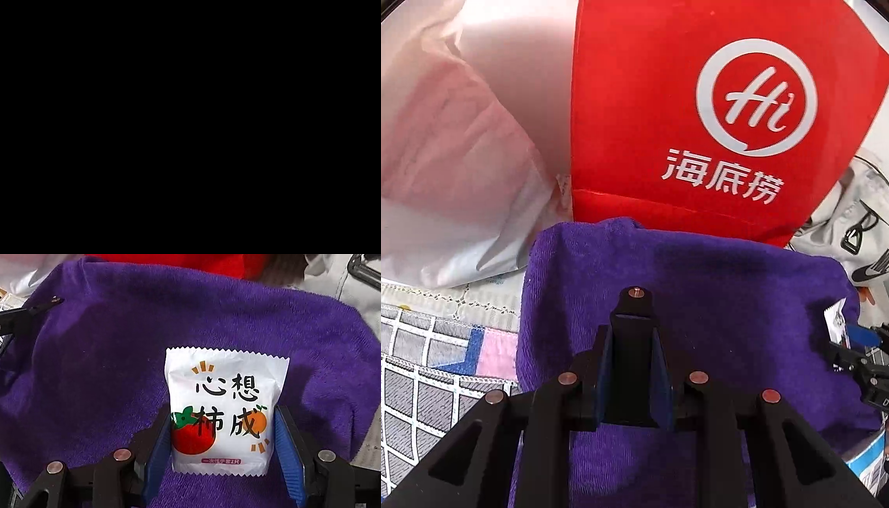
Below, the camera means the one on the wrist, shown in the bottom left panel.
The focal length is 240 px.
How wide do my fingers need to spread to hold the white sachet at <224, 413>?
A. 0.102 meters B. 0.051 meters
B

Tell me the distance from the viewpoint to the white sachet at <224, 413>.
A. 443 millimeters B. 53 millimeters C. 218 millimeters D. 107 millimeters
D

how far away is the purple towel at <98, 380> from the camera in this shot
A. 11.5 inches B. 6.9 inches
B

